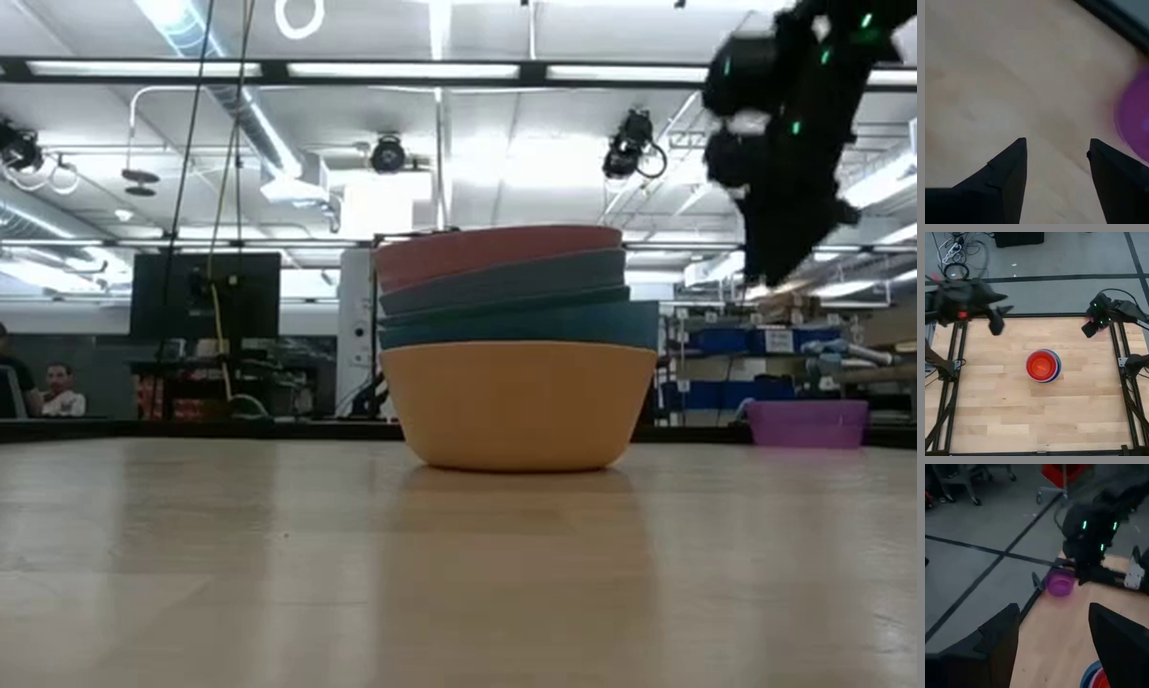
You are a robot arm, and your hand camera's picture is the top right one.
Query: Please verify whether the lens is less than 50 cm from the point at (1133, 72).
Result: yes
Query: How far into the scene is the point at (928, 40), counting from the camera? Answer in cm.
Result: 28.0 cm
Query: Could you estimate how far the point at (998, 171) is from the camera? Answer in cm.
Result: 7.0 cm
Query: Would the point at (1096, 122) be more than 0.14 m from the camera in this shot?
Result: yes
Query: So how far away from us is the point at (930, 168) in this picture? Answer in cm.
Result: 26.9 cm
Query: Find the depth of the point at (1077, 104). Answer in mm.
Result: 269 mm
